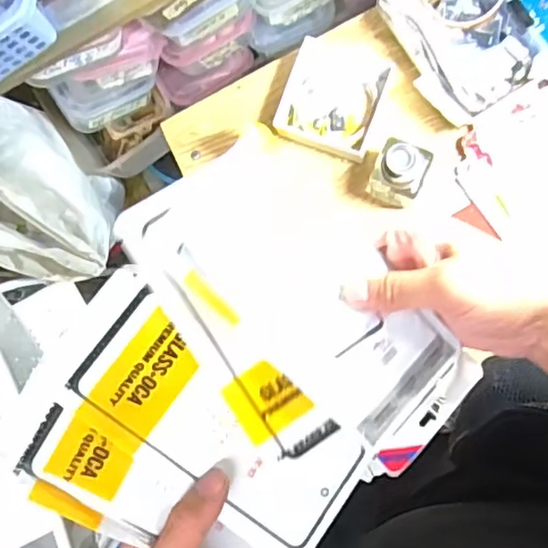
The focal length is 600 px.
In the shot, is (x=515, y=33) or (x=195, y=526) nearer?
(x=195, y=526)

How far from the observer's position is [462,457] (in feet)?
1.487

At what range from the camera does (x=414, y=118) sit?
2.075ft

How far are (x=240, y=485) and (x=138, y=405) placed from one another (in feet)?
0.247

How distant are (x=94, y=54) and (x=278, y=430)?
478 millimetres

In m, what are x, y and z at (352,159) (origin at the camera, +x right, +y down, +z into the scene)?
(0.087, -0.126, 0.660)

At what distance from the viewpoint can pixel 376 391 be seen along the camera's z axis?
0.357 meters

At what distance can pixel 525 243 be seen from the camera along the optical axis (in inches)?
24.63

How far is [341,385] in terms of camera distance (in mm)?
355

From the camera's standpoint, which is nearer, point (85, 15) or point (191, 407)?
point (191, 407)

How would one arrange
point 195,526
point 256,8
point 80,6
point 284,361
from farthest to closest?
point 256,8, point 80,6, point 284,361, point 195,526

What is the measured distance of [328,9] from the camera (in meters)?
0.788

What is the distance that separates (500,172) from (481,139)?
0.041 metres

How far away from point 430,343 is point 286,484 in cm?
12.2

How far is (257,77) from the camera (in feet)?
2.251

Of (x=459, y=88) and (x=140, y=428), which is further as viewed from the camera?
(x=459, y=88)

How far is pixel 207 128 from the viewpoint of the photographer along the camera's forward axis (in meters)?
0.694

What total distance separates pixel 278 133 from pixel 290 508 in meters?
0.415

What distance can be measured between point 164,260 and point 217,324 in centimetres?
4.8

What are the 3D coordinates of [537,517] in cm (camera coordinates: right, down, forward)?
(15.9, 14.7, 35.9)

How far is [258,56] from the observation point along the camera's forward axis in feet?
2.705

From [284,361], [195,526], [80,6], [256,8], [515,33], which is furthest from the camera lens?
[256,8]

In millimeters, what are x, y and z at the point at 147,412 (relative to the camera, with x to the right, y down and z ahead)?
(-73, 79, 347)
